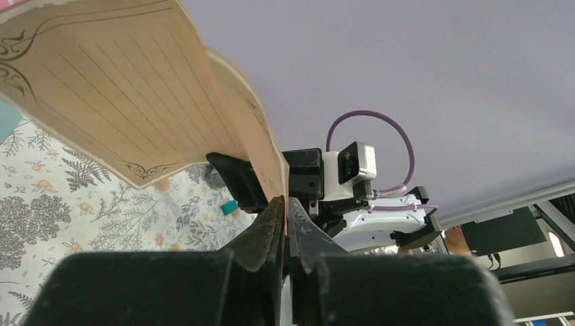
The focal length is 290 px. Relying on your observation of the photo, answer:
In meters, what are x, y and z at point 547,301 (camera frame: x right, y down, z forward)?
(3.608, 1.880, 4.032)

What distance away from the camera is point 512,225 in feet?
3.136

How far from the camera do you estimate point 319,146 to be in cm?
91.5

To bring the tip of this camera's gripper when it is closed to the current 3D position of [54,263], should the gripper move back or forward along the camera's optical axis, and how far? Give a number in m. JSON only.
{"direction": "forward", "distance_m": 0.223}

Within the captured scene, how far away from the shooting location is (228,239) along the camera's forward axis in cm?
68.0

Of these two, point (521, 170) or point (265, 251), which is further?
point (521, 170)

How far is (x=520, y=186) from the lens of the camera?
2.746 feet

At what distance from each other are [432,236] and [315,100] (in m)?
0.491

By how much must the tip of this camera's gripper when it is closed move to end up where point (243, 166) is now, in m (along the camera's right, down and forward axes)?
(-0.043, -0.019, 0.146)

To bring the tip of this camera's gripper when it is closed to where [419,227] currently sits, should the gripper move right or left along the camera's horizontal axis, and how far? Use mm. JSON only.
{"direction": "right", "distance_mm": 242}

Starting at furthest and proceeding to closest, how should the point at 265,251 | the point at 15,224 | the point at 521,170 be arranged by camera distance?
1. the point at 521,170
2. the point at 15,224
3. the point at 265,251

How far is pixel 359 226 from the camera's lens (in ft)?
1.604

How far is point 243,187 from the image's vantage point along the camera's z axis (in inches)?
12.61

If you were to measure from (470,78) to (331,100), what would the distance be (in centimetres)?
36.1

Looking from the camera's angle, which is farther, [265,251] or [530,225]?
[530,225]

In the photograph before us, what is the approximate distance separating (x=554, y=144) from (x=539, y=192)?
145 millimetres

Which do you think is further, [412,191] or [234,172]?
[412,191]

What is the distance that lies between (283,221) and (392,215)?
44.0 centimetres

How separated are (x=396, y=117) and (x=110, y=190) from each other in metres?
0.717

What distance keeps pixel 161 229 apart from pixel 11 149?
0.243m

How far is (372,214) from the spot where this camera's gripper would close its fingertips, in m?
0.379

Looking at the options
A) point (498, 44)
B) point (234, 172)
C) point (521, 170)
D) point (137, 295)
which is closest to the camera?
point (137, 295)

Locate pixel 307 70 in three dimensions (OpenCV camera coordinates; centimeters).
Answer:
(5.3, -27.1, 82.4)

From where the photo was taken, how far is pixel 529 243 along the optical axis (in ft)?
3.110

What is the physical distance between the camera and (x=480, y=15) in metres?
0.679

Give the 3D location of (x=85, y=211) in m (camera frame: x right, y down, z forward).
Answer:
(-0.302, 0.067, 0.429)

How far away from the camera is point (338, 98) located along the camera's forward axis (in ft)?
2.754
